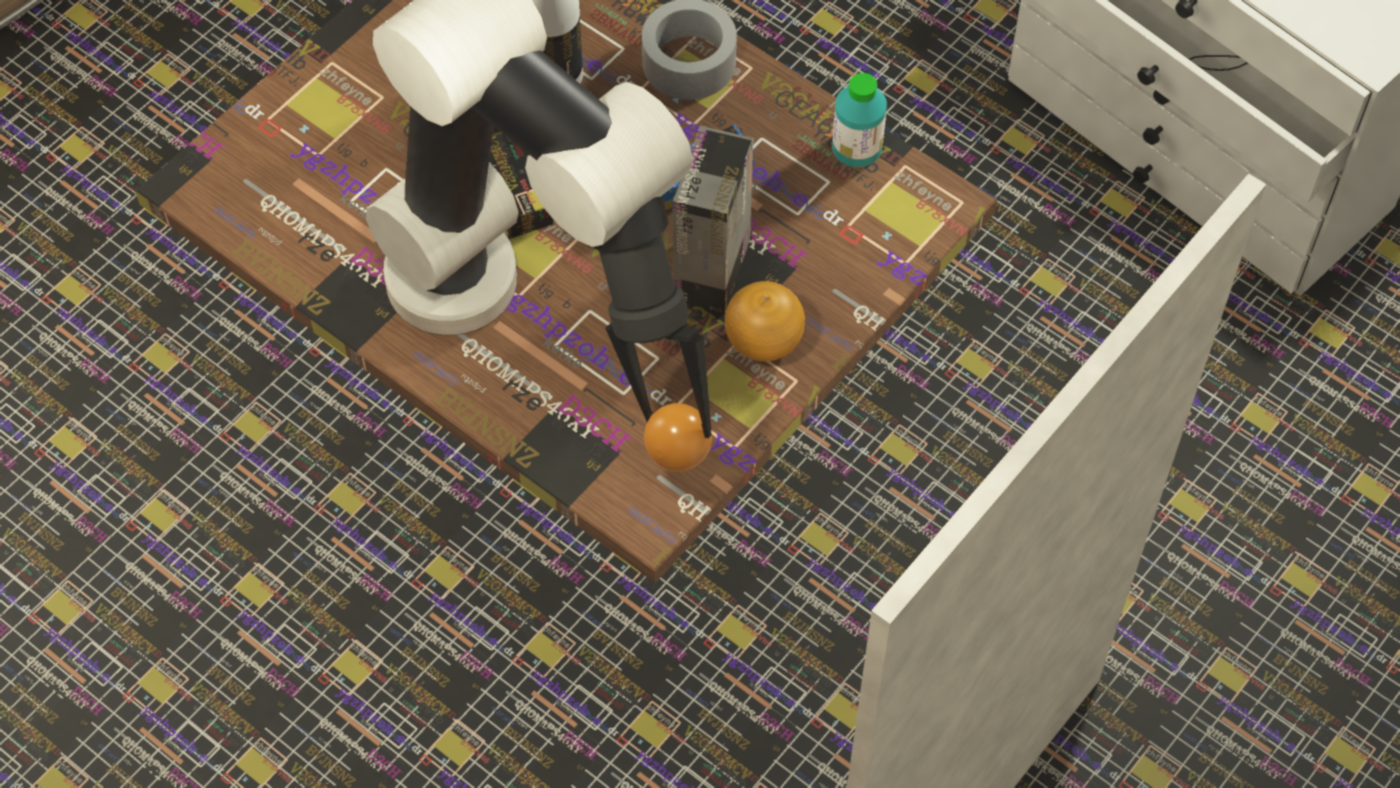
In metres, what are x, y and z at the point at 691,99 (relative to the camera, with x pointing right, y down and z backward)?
(-0.010, -0.331, -2.801)

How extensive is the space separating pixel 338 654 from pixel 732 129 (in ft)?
3.575

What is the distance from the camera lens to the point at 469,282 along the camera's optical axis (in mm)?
2617

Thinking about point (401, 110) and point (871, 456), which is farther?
point (871, 456)

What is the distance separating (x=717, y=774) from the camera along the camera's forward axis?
3.339 meters

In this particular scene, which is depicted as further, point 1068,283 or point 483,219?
point 1068,283

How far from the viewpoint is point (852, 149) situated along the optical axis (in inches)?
107.37

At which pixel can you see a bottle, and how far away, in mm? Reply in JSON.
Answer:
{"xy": [859, 122], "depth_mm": 2686}

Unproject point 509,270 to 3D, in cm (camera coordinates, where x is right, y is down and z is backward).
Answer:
(-20.2, -13.1, -263.9)

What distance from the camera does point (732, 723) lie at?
337.8cm

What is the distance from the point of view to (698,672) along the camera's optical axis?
11.209 feet

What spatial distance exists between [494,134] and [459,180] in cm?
36.8

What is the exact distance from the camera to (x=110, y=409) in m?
3.630

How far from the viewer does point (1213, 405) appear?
11.938 ft

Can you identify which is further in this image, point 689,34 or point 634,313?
point 689,34

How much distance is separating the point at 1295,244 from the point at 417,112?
5.710 ft

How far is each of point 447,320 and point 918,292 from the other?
50.8 cm

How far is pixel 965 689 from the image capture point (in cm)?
264.4
